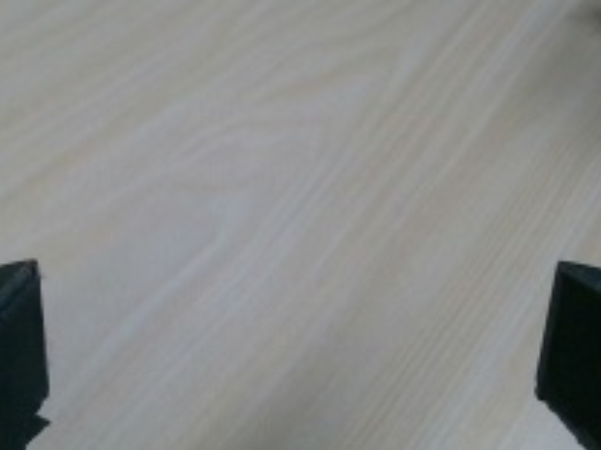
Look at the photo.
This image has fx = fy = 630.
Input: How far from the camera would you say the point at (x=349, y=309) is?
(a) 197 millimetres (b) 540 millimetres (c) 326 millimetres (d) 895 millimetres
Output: (a)
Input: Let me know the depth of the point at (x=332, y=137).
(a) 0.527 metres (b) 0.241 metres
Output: (b)
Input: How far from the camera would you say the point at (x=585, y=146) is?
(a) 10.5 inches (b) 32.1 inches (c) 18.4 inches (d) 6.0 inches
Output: (a)
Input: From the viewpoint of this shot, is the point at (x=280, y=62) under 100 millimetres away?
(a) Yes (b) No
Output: (b)
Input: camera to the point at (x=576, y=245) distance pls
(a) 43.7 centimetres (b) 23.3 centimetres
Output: (b)
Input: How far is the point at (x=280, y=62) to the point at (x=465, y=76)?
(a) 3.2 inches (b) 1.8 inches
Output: (a)
